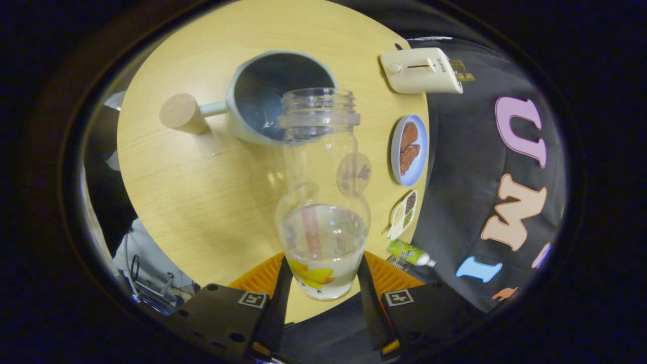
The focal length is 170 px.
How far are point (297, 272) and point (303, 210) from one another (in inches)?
2.49

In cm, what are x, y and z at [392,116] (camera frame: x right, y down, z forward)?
(15.2, -19.2, 32.8)

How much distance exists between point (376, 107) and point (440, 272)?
95.6 centimetres

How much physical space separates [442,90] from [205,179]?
45.0 centimetres

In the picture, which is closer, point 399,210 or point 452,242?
point 399,210

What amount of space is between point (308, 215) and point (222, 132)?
16.8 centimetres

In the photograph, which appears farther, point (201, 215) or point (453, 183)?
point (453, 183)

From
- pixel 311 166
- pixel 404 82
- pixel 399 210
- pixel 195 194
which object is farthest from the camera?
pixel 399 210

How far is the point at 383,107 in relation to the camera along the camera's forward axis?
304 millimetres

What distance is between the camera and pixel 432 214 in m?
0.683

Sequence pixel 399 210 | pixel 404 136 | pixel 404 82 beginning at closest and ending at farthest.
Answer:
pixel 404 82 < pixel 404 136 < pixel 399 210

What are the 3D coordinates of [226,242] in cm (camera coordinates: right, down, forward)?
(-14.8, 9.3, 20.1)

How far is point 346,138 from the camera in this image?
0.077 metres

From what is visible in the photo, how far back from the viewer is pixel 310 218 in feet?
0.280

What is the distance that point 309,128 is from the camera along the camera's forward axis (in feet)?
0.233

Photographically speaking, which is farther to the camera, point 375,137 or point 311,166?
point 375,137

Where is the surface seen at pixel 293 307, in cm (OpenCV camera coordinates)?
(-9.1, 37.9, 33.7)

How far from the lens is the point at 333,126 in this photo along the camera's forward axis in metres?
0.072

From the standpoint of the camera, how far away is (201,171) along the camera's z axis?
160 mm

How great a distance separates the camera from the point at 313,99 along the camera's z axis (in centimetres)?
6.6

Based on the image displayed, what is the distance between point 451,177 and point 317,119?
0.747m

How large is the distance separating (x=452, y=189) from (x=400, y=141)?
492mm

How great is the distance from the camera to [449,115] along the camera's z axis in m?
0.493
